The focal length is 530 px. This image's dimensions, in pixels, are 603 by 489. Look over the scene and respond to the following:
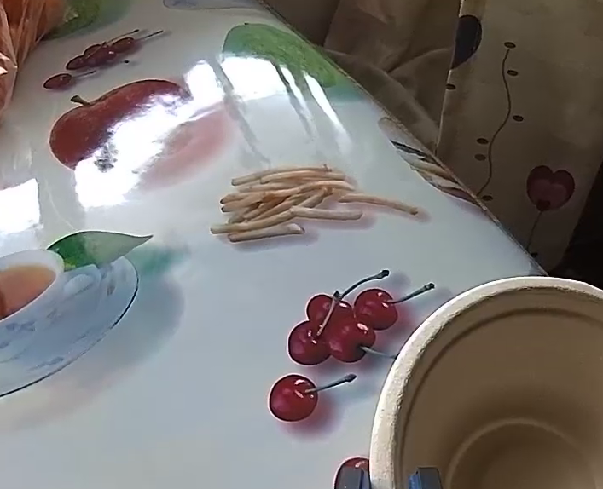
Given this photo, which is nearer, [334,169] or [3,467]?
[3,467]

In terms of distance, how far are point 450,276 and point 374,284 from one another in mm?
36

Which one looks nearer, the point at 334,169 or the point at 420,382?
the point at 420,382

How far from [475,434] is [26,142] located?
0.266 m

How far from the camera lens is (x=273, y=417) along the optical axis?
0.590 ft

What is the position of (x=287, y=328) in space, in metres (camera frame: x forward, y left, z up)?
(0.204, 0.006, -0.033)

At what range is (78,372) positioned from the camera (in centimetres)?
18.1

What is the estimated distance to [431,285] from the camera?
0.222 meters

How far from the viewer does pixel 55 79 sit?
30.6cm

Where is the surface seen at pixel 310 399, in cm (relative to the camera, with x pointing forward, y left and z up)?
(18.6, -0.3, -5.6)

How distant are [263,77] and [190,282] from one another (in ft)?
0.497

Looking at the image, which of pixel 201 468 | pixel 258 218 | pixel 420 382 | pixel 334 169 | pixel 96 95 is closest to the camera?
pixel 420 382

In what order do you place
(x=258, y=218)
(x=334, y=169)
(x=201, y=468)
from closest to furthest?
(x=201, y=468) → (x=258, y=218) → (x=334, y=169)

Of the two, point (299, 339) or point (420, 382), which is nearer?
point (420, 382)

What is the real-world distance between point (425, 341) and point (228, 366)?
8.1 cm

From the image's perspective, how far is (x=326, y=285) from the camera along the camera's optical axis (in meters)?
0.219

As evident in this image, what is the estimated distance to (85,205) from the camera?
9.29 inches

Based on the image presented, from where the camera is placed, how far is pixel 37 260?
0.695 feet

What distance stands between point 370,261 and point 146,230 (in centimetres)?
10.0

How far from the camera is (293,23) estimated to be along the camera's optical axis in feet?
1.936

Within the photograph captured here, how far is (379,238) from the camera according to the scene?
0.237 metres

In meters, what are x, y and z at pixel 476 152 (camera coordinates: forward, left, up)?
(0.407, -0.138, 0.078)

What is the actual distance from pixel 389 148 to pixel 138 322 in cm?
15.8
